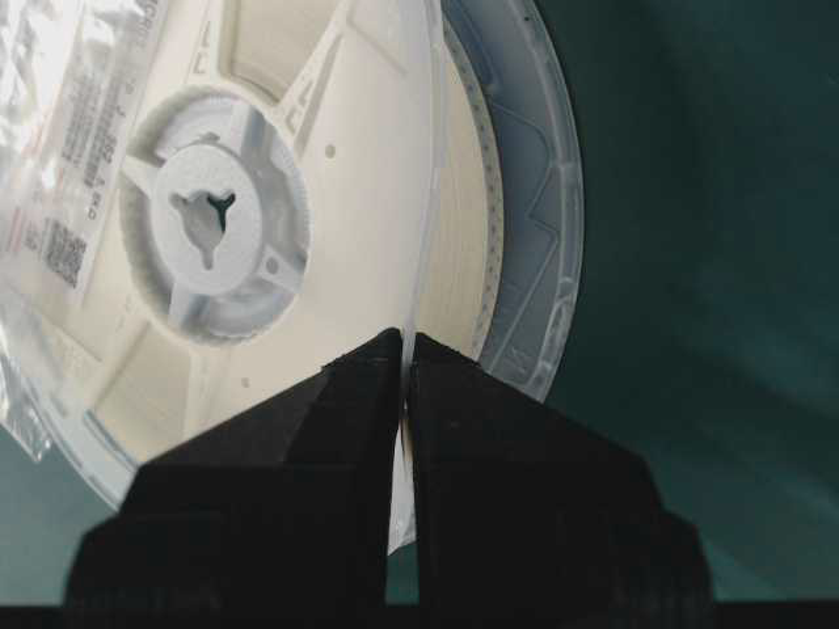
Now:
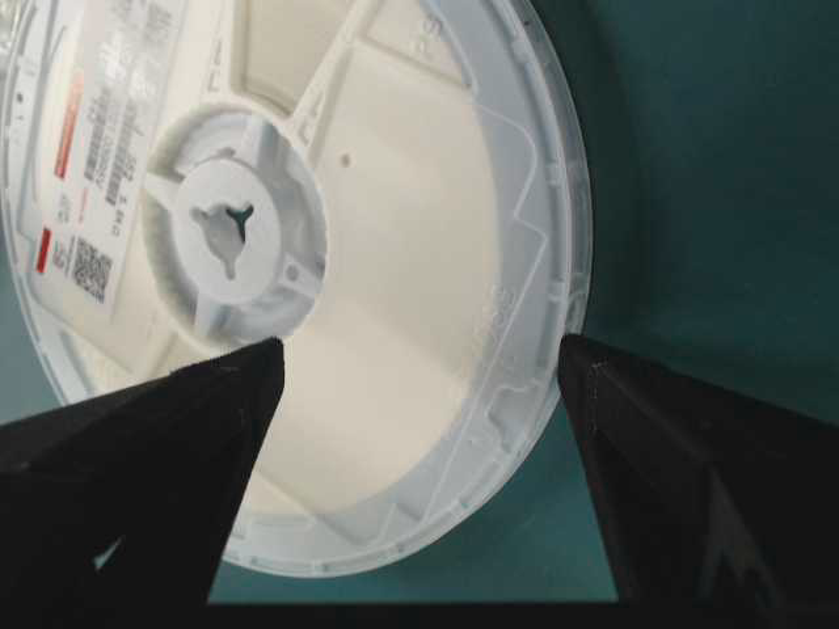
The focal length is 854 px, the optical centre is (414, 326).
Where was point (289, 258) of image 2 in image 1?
moved
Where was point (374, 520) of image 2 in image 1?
out of view
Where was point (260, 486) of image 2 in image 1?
out of view
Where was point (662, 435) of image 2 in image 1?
on the gripper
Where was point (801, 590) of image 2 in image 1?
on the gripper
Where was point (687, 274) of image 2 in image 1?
out of view
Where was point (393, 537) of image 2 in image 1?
out of view
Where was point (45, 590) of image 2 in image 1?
on the gripper
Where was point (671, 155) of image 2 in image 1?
out of view
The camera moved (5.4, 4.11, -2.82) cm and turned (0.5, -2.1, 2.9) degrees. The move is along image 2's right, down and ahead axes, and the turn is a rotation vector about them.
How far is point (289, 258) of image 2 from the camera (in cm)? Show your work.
Same point in image 1: it moved, so can't triangulate
Estimated depth ≈ 20.2 cm
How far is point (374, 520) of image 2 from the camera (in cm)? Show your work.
Same point in image 1: out of view, so can't triangulate
Estimated depth ≈ 20.1 cm
